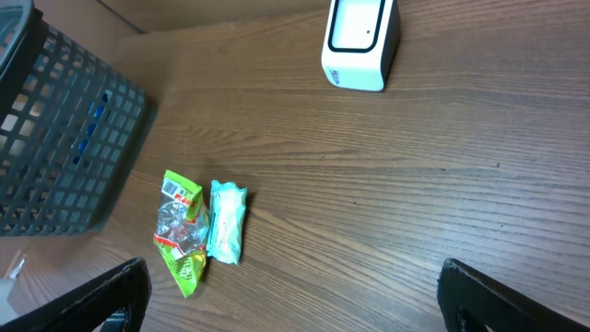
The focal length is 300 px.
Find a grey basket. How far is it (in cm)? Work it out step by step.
Location: (75, 123)
Opposite edges: (73, 41), (73, 233)
Apparent span = 233 − 41 = 192 px
Actual span ≈ 37.6 cm
Distance from the camera = focal length × actual span / apparent span = 300 × 37.6 / 192 = 58.8 cm
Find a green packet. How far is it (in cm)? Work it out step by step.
Location: (181, 233)
Opposite edges: (177, 283), (186, 178)
Apparent span = √((186 − 177)² + (283 − 178)²) = 105 px
Actual span ≈ 17.1 cm
Distance from the camera = focal length × actual span / apparent span = 300 × 17.1 / 105 = 48.9 cm
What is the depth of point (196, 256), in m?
0.469
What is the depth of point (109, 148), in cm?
61.8
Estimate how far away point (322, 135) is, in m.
0.461
